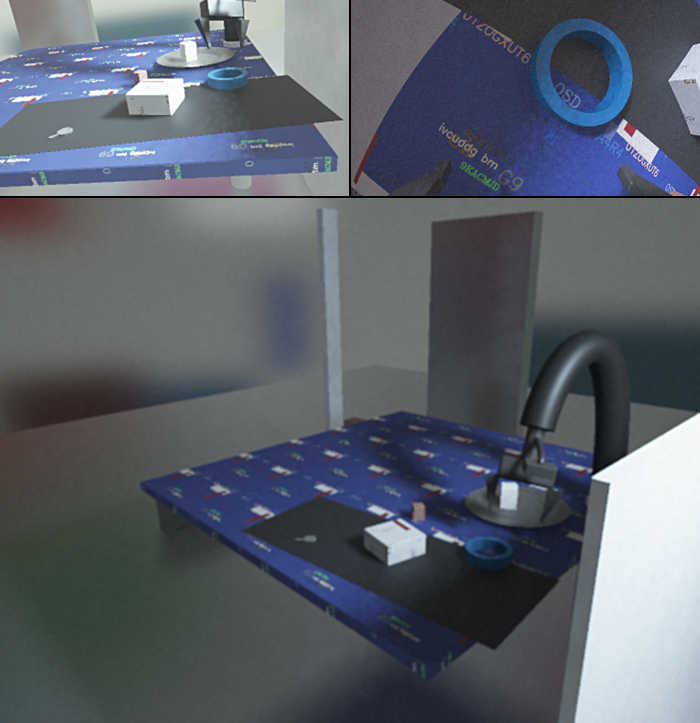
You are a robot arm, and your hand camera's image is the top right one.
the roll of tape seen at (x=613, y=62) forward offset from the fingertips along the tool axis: 9.8 centimetres.
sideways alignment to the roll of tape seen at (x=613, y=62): Right 8.2 centimetres.
